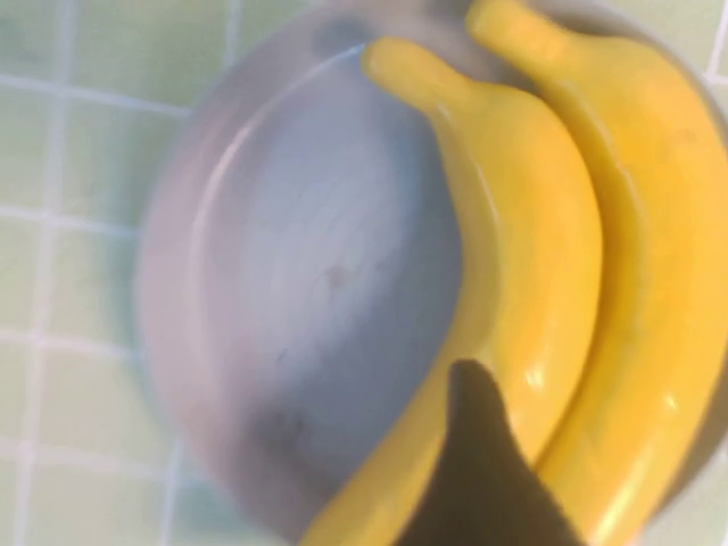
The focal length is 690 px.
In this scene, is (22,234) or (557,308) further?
(22,234)

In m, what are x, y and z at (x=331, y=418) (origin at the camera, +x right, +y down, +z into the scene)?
(-0.011, 0.045, 0.241)

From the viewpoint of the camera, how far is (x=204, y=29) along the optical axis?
21.9 centimetres

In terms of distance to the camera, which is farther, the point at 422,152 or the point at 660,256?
the point at 422,152

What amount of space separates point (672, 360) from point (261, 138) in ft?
0.46

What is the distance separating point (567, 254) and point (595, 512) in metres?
0.07

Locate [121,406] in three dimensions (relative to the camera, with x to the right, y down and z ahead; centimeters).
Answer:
(-8.5, 4.2, 24.4)

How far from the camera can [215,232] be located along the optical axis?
0.754 ft

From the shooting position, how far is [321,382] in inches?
9.41

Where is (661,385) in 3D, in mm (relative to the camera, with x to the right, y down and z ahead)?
(80, 26, 187)

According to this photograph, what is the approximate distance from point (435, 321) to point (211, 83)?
10.8 cm

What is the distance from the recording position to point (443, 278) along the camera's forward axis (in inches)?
9.21

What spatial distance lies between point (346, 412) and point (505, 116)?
0.11 metres

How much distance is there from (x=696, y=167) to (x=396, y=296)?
98mm

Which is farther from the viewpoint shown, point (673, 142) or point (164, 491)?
point (164, 491)

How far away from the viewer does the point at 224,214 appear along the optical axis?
229mm

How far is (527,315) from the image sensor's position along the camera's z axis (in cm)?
18.3

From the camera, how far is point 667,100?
0.617 ft

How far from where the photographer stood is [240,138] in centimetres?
22.5

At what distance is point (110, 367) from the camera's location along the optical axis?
24.2 cm

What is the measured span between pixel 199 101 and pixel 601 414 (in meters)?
0.16
